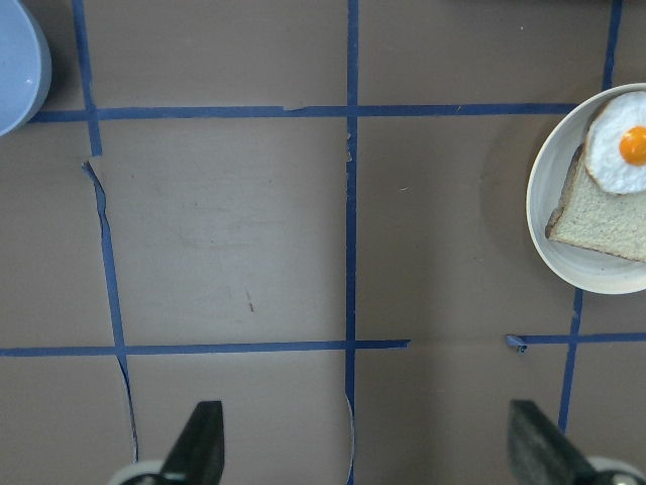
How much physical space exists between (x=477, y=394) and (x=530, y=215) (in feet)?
0.680

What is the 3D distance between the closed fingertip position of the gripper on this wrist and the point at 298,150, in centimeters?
32.3

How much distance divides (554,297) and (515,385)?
0.350ft

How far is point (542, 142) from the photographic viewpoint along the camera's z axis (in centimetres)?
45.1

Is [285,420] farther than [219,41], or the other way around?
[285,420]

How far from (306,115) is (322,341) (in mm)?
229

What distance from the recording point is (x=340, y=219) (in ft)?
1.517

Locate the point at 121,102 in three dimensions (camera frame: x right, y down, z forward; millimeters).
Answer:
(-187, -130, 429)

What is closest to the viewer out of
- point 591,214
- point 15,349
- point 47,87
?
point 47,87

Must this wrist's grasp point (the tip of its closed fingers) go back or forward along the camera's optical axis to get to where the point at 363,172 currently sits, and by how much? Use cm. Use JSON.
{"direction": "forward", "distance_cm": 29.2}

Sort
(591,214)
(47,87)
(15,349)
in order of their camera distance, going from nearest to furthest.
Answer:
(47,87), (591,214), (15,349)

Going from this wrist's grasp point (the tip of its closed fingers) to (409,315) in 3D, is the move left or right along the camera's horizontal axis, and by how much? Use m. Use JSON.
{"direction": "right", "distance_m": 0.075}

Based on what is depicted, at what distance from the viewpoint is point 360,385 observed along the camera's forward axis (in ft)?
1.664

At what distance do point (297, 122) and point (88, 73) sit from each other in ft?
0.633

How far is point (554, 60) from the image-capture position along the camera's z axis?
433 mm

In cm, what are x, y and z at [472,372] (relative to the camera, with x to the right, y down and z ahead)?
(16.0, 13.9, 50.8)

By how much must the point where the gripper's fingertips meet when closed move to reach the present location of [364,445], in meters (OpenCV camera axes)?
(0.032, 0.168, 0.365)

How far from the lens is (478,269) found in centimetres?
48.0

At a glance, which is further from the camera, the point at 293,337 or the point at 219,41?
the point at 293,337

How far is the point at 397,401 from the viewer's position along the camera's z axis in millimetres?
513

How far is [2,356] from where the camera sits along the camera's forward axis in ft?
1.592

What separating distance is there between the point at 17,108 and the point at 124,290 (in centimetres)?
19.1

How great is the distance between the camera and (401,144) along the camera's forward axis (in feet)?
1.466

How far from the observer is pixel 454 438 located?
1.729 ft

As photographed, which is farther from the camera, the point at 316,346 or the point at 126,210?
the point at 316,346

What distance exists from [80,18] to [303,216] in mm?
264

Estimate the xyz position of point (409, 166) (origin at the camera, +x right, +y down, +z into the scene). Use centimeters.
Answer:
(8.1, -7.5, 45.2)
